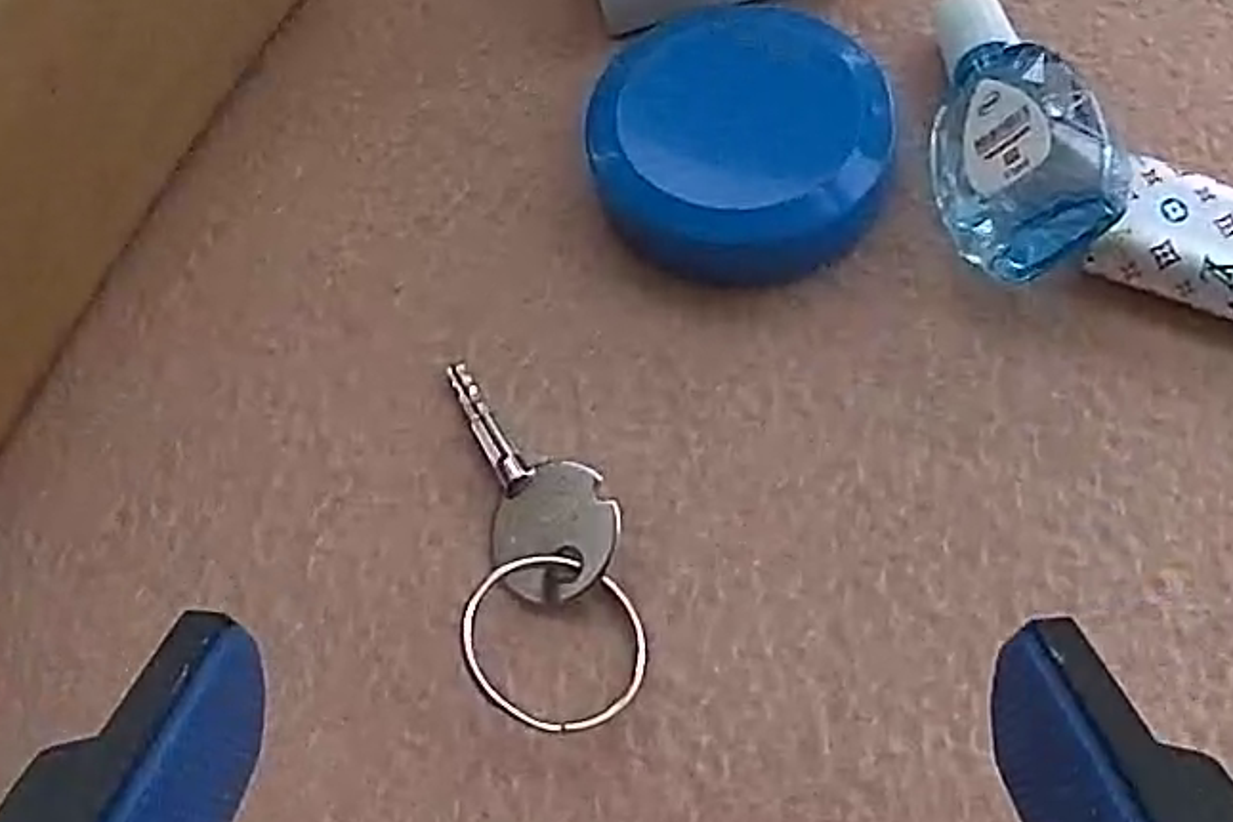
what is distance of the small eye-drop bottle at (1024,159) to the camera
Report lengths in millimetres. 161 millimetres
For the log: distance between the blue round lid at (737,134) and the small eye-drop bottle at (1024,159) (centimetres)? 4.4 centimetres
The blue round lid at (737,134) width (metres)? 0.047 metres
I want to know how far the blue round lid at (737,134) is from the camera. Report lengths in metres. 0.179 metres
